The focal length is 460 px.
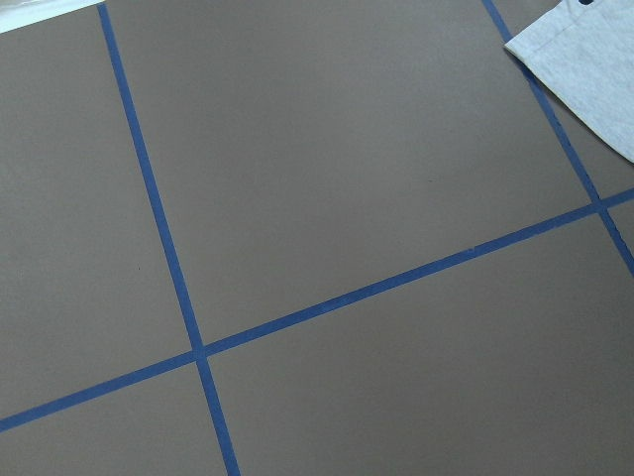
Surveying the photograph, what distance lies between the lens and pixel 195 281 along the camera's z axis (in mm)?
429

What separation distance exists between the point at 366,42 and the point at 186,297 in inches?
12.70

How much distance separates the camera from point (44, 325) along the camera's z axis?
420mm

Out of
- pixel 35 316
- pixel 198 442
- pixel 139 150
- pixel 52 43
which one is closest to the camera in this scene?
pixel 198 442

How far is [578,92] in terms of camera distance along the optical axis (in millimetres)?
474

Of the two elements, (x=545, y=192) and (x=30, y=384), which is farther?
(x=545, y=192)

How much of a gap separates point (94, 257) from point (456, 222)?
0.345 m

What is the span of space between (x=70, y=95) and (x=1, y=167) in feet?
0.327

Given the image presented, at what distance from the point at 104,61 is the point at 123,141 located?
0.319 feet

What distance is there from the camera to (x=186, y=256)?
17.14 inches

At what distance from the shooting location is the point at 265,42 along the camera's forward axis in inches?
19.42

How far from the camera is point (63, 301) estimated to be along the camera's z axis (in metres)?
0.425

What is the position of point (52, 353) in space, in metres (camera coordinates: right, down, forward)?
(-0.239, 0.101, 0.414)

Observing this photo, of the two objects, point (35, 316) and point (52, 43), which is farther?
point (52, 43)

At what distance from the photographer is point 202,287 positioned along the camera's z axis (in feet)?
1.404

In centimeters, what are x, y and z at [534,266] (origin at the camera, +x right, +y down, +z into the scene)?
(20.3, 2.4, 43.0)

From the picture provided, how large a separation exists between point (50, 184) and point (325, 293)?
0.292m

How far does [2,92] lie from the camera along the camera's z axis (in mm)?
481

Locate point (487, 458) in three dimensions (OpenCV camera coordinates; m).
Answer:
(0.144, 0.184, 0.389)

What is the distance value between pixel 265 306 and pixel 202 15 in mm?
326

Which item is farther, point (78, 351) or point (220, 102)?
point (220, 102)

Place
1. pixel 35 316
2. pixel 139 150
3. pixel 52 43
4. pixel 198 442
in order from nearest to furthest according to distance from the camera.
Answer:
pixel 198 442 → pixel 35 316 → pixel 139 150 → pixel 52 43

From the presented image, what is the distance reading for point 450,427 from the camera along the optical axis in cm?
39.6
